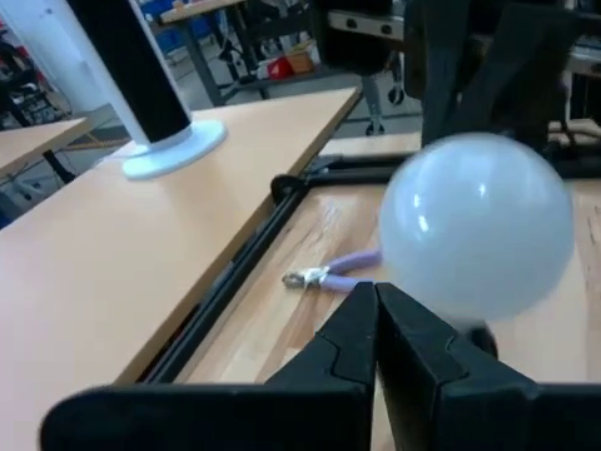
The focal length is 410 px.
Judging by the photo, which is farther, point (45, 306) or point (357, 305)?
point (45, 306)

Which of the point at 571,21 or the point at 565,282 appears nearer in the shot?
the point at 571,21

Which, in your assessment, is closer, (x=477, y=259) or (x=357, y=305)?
(x=357, y=305)

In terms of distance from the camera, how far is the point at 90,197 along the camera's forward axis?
1.08 m

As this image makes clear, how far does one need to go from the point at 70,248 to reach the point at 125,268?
0.22 m

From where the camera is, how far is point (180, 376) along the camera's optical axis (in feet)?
1.61

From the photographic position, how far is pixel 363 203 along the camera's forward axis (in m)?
0.66

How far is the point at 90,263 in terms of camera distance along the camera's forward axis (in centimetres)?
78.6

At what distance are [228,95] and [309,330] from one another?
2813mm

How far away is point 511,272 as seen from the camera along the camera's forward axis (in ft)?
0.37

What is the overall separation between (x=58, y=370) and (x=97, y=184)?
0.68 metres

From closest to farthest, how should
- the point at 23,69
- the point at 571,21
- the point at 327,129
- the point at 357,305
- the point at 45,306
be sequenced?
the point at 357,305
the point at 571,21
the point at 45,306
the point at 327,129
the point at 23,69

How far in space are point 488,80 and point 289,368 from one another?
0.15m

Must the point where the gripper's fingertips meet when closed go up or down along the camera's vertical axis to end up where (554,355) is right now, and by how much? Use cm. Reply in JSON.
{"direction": "down", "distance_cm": 10.0}

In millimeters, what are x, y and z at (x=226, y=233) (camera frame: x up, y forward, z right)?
(-14, 709, -125)

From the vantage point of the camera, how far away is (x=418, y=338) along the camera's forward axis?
2.76 inches

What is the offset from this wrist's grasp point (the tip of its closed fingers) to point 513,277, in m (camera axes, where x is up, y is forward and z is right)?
(0.005, 0.005, 0.042)

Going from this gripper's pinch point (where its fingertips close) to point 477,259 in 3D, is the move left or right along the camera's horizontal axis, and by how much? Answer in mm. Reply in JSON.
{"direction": "right", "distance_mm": 31}

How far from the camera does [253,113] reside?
1210 millimetres

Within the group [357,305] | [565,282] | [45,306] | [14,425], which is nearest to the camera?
[357,305]

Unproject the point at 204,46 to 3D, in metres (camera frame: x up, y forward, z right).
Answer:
(1.445, 3.369, -0.766)

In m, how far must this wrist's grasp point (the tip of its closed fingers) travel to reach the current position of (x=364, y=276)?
0.41

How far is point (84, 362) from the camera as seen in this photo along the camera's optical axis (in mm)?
561

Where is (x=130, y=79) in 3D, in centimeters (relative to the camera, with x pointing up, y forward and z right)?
(33.5, 96.8, -38.6)

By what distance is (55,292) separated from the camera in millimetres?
742

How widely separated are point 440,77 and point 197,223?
654mm

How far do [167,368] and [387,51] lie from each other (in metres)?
0.42
